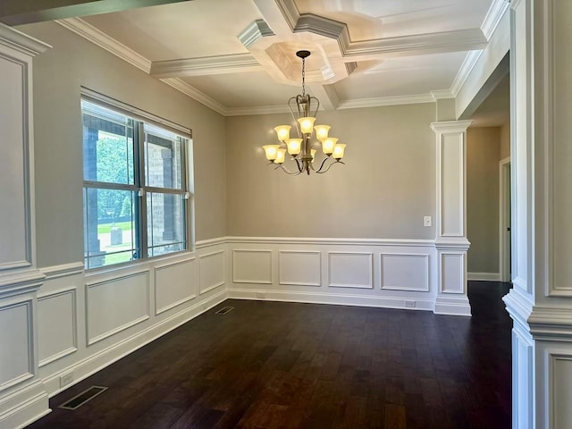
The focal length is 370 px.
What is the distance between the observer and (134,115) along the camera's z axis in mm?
3537

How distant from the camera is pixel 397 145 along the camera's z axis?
496 centimetres

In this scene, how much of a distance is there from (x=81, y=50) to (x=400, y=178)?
383cm

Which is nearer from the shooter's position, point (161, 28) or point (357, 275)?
point (161, 28)

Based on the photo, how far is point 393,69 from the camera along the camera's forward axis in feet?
12.5

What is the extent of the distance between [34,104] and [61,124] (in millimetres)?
228

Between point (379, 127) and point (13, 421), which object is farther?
point (379, 127)

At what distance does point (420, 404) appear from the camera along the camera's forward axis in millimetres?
2549

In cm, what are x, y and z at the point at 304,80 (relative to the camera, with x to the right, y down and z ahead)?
(19, -135, 375)

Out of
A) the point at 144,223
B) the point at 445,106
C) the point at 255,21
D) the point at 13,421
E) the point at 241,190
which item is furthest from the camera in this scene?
the point at 241,190

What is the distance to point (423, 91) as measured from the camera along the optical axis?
15.2 feet

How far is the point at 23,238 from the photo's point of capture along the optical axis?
2273 mm

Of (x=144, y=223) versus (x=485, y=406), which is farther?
(x=144, y=223)

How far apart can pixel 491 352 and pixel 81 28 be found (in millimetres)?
4457

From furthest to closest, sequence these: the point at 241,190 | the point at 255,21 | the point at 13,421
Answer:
the point at 241,190, the point at 255,21, the point at 13,421

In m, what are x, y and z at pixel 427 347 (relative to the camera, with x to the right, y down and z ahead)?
(1.37, 1.29, 3.60)

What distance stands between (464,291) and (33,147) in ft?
15.4

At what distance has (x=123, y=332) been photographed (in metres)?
3.42

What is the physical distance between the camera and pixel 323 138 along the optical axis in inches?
140

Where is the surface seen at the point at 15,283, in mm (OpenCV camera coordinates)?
(-1602, 410, 2195)

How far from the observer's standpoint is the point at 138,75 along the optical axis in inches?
141

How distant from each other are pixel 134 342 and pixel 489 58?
3.99m

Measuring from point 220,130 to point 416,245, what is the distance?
3182 mm
